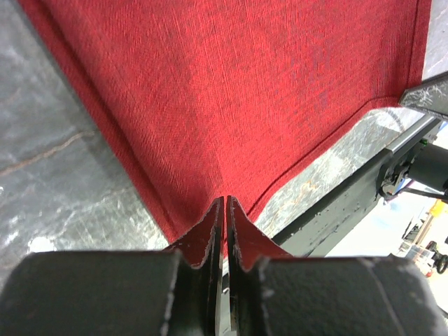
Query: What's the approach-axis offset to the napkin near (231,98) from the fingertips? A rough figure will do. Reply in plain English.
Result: The napkin near (231,98) lies ahead of the gripper tips, along the gripper axis, by 4cm.
